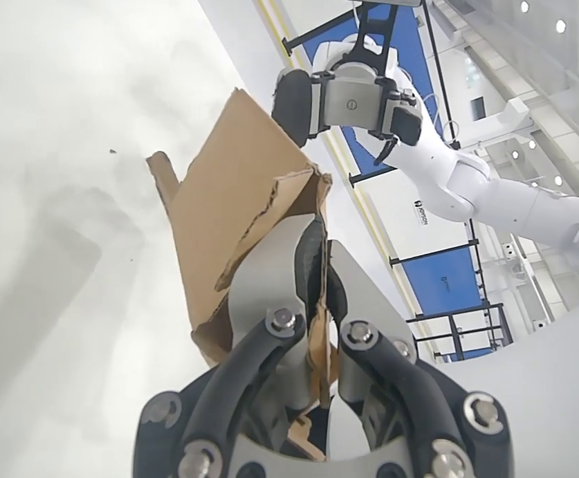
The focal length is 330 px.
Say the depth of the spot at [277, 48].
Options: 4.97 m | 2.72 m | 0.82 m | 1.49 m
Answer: 2.72 m
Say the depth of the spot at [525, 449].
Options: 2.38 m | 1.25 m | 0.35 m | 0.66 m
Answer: 0.35 m
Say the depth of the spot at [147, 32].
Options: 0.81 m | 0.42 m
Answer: 0.42 m
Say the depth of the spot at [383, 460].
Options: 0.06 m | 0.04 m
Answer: 0.06 m
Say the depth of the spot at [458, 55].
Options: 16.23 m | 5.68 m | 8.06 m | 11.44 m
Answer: 5.68 m
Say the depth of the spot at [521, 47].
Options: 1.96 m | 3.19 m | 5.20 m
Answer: 5.20 m
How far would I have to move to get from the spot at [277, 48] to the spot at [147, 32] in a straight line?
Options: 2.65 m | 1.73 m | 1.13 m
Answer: 2.65 m
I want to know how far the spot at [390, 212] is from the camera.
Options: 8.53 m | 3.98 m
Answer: 3.98 m
